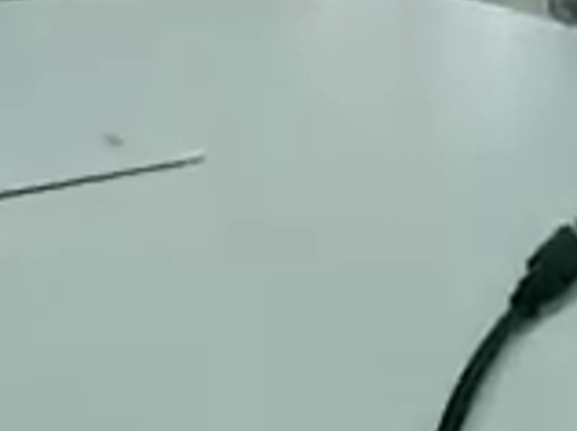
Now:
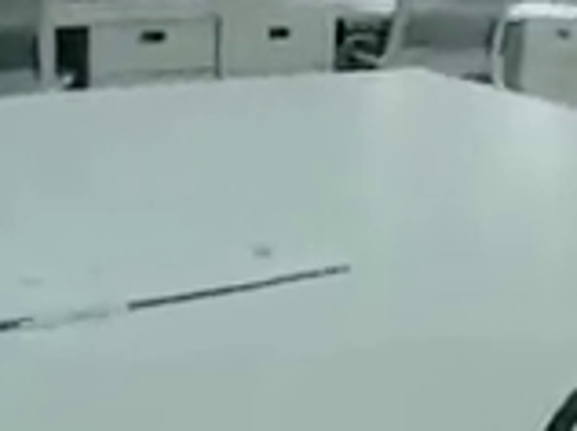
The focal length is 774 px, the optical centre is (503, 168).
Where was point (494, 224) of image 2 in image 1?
[377, 113]
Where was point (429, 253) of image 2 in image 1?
[293, 143]
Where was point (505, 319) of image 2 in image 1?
[354, 211]
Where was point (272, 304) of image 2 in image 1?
[103, 197]
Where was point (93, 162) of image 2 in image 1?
out of view
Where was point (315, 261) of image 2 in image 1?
[167, 152]
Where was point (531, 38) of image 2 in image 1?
out of view
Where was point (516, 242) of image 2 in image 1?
[394, 131]
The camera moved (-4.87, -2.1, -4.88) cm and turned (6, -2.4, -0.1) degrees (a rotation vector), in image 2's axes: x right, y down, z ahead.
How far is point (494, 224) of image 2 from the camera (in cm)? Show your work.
Same point in image 1: (377, 113)
Lens distortion: small
With the camera's turn undone = (377, 113) rotated by (-6, 2.4, 0.1) degrees = (410, 194)
Disparity in x = 410 - 494 = -84 px
Pixels from centre = 410 - 503 = -93 px
Depth = (focal length · move right - pixels from centre · move ahead) / disparity = (774 · (-4.87) - (-93) · (-4.88)) / (-84) = (-3769.38 - 453.84) / (-84) = -4223.22 / (-84) = 50.3 cm
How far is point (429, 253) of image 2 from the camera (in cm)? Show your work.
Same point in image 1: (293, 143)
Lens distortion: too large to triangulate
Depth ≈ 43.9 cm
